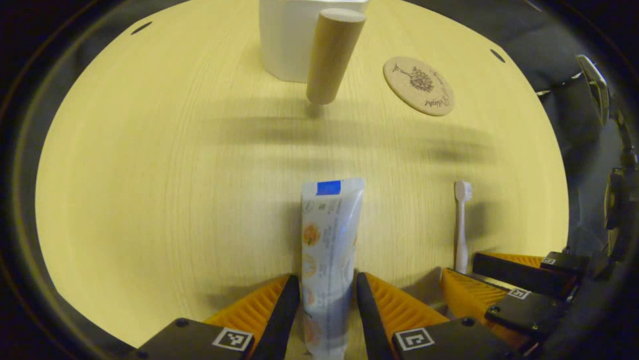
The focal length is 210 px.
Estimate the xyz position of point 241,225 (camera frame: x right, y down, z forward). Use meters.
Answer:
(-0.056, 0.035, 0.139)

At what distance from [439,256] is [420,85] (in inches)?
7.91

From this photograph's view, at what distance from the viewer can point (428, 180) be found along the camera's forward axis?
168 millimetres

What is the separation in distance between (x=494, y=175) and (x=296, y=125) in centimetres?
23.0

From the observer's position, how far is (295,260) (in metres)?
0.138

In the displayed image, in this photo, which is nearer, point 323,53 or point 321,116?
point 323,53

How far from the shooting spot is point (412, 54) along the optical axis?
20.7 centimetres

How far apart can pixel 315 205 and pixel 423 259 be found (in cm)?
11.5

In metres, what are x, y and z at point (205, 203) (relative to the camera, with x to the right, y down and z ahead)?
(-0.084, 0.019, 0.138)

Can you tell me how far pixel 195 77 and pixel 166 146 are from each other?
86mm

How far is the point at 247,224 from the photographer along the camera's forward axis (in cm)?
14.0

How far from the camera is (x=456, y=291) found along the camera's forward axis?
4.27 inches

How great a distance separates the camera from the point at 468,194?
0.162 metres

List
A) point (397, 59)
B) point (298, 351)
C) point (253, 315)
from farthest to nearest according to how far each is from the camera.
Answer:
point (397, 59) > point (298, 351) > point (253, 315)

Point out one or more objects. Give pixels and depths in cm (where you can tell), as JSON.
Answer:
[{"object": "pale wooden table", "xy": [157, 200], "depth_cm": 13.2}, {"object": "toothbrush", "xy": [462, 227], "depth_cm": 15.8}, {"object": "wooden peg handle", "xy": [330, 56], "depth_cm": 9.7}, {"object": "white toothpaste tube", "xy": [328, 259], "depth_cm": 10.8}, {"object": "white cup", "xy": [295, 30]}, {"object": "round cork coaster", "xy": [418, 85], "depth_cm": 19.1}]

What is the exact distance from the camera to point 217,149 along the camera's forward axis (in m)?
0.148

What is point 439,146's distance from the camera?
0.585 ft

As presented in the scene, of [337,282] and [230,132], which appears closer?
[337,282]
